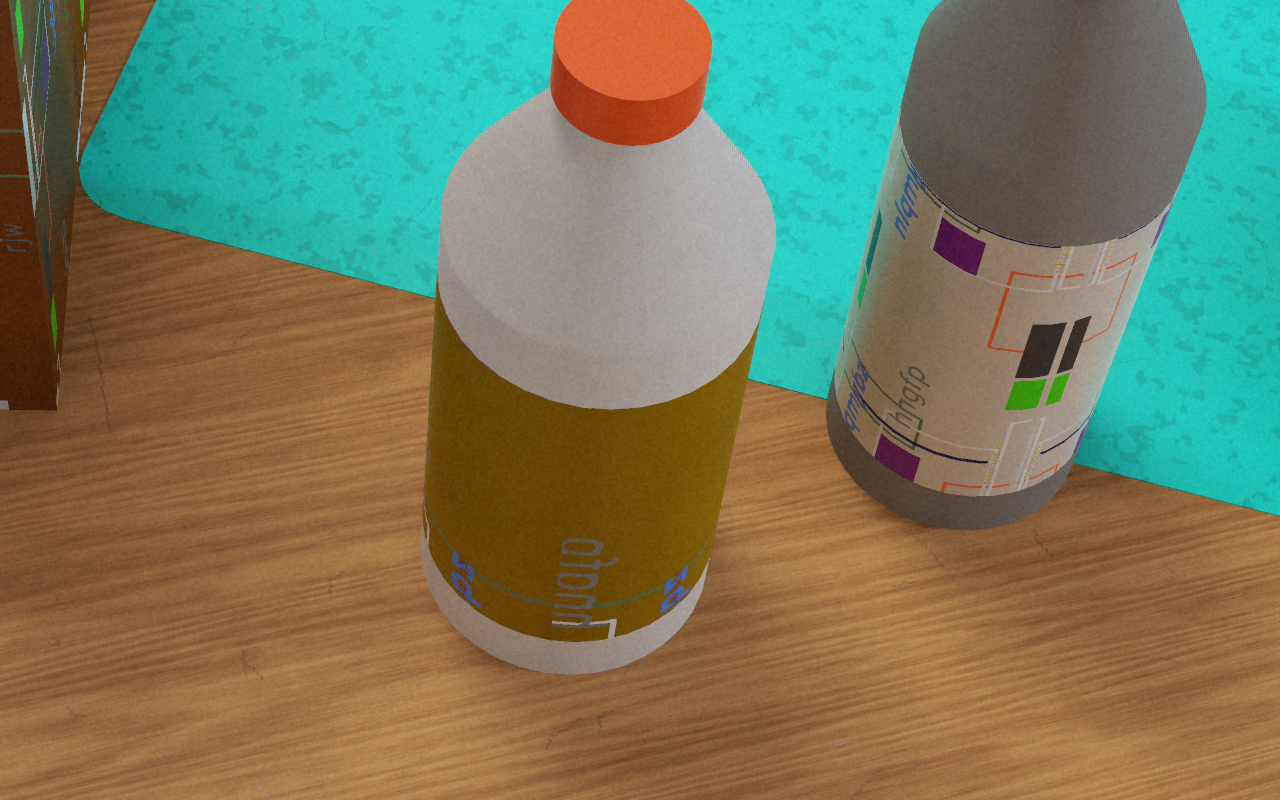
* **sensor-to-bottle at pixel <591, 348> distance:** 577mm
* **sensor-to-point at <203, 741> distance:** 661mm
* **sensor-to-point at <1045, 441> distance:** 687mm
* **sensor-to-point at <510, 97> distance:** 779mm
* **sensor-to-point at <73, 77> distance:** 737mm
